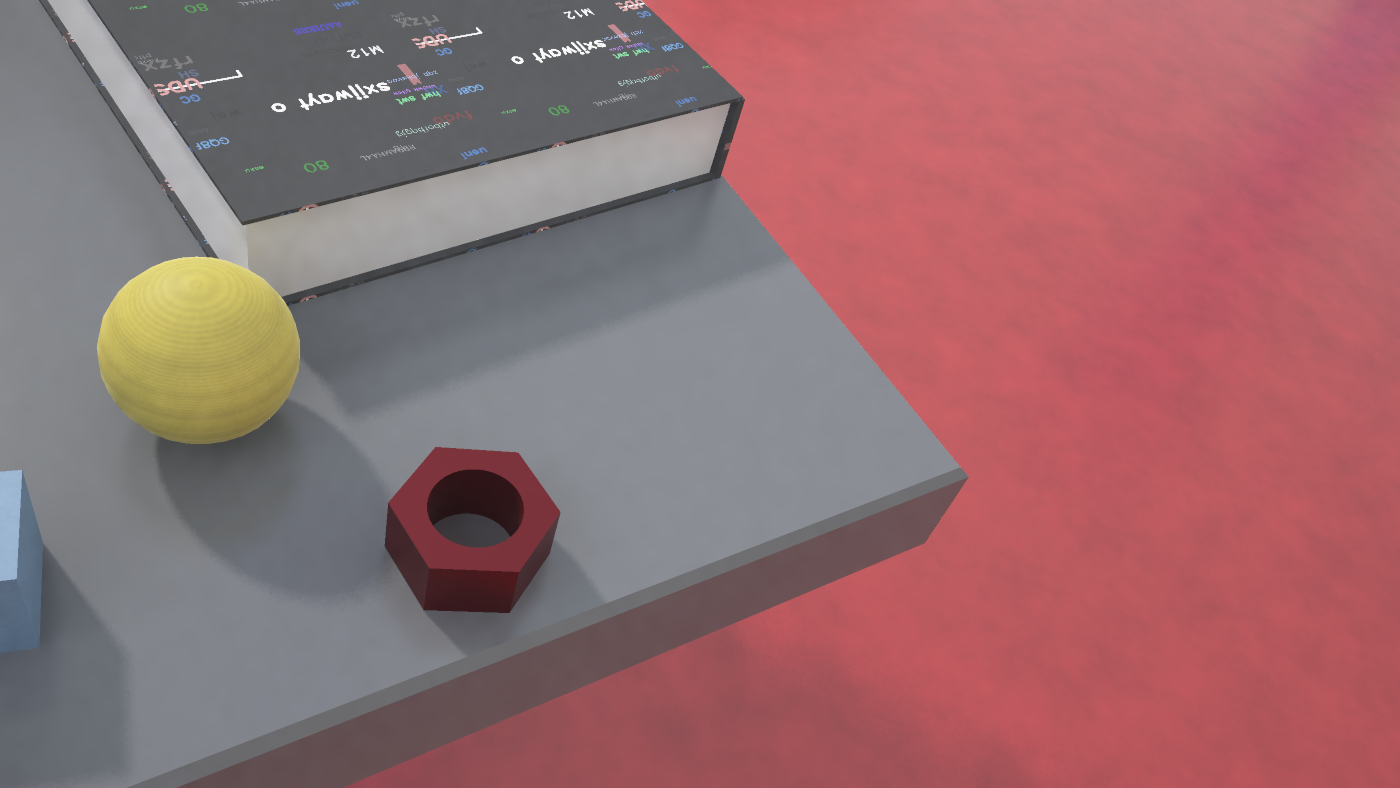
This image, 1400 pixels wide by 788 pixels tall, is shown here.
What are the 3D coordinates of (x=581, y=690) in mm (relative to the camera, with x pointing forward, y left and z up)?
(940, 94, -236)

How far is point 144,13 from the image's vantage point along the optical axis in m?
0.254

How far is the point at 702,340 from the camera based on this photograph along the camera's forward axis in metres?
0.266

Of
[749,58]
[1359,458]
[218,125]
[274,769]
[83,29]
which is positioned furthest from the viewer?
[749,58]

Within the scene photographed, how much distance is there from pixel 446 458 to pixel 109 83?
13.4 cm

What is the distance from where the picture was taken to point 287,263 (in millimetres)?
237

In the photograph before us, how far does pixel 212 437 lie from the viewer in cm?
20.4

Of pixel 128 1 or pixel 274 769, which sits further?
pixel 128 1

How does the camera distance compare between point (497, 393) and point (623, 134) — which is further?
point (623, 134)

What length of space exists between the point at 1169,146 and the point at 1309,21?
0.697 m

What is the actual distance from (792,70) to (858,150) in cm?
17.8

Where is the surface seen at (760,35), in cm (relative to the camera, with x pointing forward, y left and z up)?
(167.8, -8.6, 51.0)

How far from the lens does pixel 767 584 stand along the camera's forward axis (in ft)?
0.803

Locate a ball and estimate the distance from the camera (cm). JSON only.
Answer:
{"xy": [198, 350], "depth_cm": 19.4}

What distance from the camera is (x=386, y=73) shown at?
26.1cm

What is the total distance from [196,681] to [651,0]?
5.251 ft

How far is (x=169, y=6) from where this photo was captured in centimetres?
25.8

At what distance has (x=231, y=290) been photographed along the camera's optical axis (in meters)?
0.200
